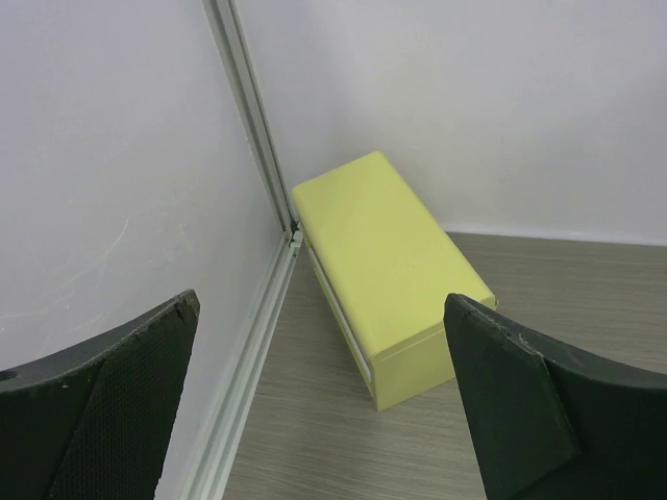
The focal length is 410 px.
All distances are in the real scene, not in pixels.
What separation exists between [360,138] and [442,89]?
15.2cm

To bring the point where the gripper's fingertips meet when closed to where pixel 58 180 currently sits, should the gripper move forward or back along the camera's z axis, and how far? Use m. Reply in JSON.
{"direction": "forward", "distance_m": 0.197}

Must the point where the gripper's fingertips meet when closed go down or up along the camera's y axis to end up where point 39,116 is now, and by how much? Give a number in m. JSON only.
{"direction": "up", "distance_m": 0.127}

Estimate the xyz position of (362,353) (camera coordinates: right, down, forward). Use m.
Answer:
(0.032, 0.117, 0.474)

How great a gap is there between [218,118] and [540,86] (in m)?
0.444

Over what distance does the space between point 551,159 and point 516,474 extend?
613 mm

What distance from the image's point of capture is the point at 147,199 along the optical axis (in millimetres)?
459

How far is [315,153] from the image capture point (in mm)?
712

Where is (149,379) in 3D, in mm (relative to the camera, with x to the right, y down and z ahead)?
(-50, 34, 109)

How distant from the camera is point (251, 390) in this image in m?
0.609

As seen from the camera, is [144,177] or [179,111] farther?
[179,111]

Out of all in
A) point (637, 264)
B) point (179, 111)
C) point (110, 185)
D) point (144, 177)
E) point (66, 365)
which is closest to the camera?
point (66, 365)

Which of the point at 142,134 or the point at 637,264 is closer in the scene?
the point at 142,134

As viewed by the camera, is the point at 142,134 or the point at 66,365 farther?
the point at 142,134

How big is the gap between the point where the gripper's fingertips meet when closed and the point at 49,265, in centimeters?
30.8

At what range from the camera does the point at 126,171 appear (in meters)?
0.424

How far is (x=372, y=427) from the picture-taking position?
0.548 meters

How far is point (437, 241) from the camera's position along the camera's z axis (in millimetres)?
486

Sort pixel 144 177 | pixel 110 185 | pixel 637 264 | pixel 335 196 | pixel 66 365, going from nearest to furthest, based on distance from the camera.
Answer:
pixel 66 365 < pixel 110 185 < pixel 144 177 < pixel 335 196 < pixel 637 264

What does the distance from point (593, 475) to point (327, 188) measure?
1.729ft

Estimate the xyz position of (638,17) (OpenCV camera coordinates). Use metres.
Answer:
(0.336, -0.260, 0.449)

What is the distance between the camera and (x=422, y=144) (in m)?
0.642

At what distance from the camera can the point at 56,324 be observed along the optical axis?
1.163 ft

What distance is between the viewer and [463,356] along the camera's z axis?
0.430 ft

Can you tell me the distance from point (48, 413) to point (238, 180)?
62.9 cm

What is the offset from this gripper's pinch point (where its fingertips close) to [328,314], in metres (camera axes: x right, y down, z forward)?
(-0.006, 0.083, 0.521)

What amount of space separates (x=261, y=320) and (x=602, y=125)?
586 millimetres
